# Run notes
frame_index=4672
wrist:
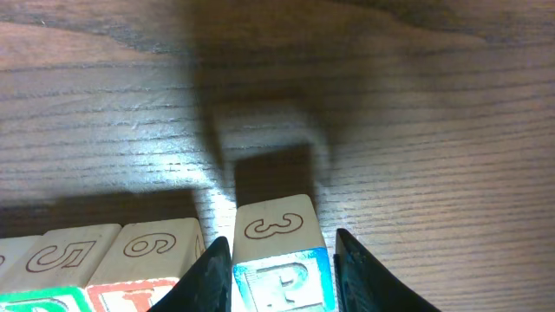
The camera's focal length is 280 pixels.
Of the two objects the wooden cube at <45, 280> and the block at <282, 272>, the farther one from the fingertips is the wooden cube.
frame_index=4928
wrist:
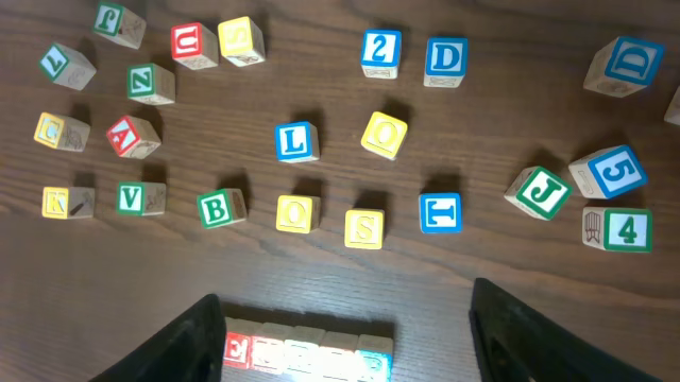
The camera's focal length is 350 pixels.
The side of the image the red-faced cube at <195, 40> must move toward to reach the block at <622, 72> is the right.
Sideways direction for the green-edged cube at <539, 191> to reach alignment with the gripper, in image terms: left.
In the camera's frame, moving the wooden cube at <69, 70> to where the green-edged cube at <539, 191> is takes 41.7 cm right, 12.1 cm down and 8.8 cm back.
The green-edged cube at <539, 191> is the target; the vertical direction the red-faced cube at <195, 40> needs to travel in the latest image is down.
